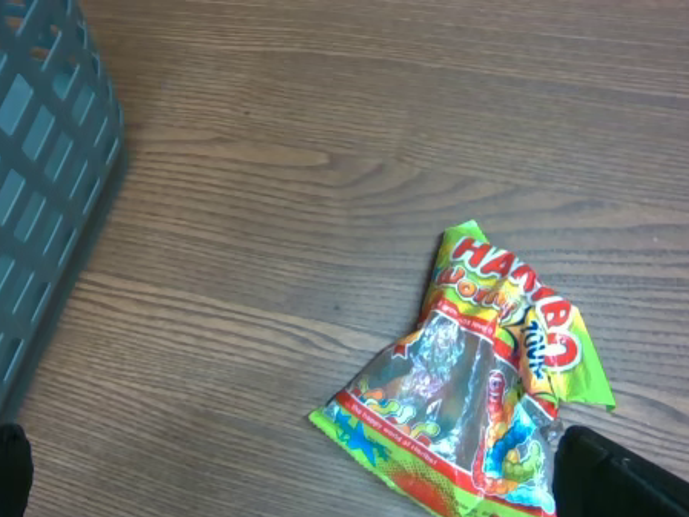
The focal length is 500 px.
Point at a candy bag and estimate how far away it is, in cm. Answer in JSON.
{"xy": [442, 416], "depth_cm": 26.5}
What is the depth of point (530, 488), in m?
0.085
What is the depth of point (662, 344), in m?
0.301
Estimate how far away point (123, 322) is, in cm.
33.8
